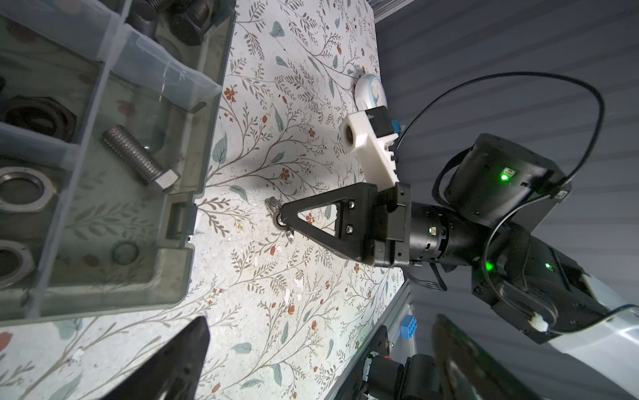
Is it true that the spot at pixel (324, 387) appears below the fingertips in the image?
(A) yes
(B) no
A
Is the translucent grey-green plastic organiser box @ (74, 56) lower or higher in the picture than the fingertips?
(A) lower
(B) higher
B
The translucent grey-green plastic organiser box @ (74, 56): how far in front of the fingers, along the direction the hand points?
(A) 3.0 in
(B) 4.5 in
B
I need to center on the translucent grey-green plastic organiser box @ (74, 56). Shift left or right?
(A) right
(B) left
B
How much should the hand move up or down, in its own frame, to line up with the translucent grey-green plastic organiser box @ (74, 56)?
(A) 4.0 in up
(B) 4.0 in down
A
